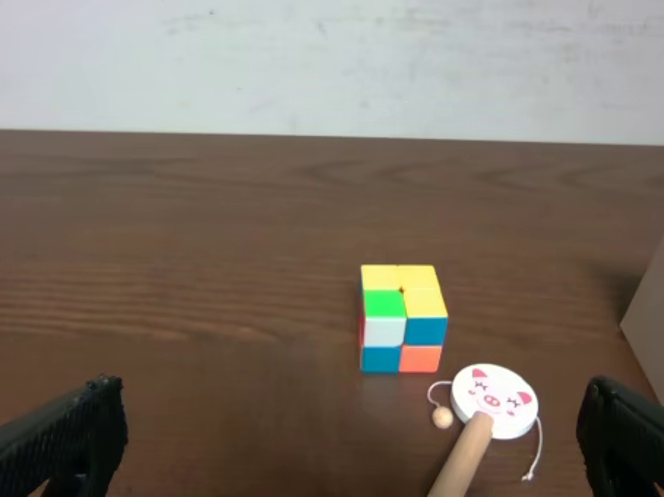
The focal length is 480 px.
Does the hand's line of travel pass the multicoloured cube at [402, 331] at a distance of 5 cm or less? Nope.
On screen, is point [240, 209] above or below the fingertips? Above.
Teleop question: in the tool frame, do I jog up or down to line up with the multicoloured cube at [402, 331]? down
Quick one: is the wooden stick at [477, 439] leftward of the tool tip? Nope.
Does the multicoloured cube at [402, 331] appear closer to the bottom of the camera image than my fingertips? Nope.
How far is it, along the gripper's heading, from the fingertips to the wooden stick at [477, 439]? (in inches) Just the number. 4.4
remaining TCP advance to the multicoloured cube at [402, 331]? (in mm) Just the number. 160
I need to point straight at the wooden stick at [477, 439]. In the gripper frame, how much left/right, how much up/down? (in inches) right by 2.8, down by 5.5
